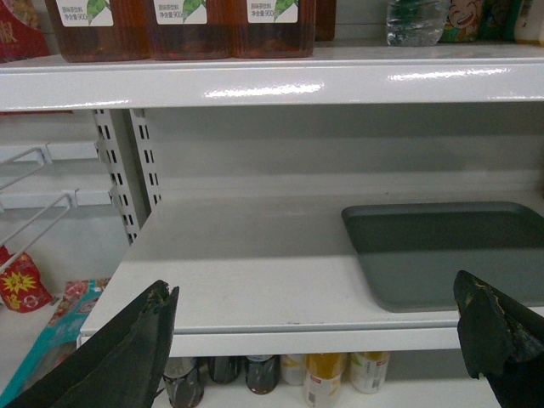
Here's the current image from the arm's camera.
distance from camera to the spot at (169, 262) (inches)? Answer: That's 20.7 in.
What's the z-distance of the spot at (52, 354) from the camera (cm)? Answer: Approximately 61.4 cm.
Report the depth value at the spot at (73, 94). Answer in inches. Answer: Roughly 10.5 in.
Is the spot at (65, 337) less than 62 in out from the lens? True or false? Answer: True.
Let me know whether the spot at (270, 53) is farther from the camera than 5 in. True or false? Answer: True.
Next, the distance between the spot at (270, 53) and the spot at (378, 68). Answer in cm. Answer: Looks like 8.9 cm.
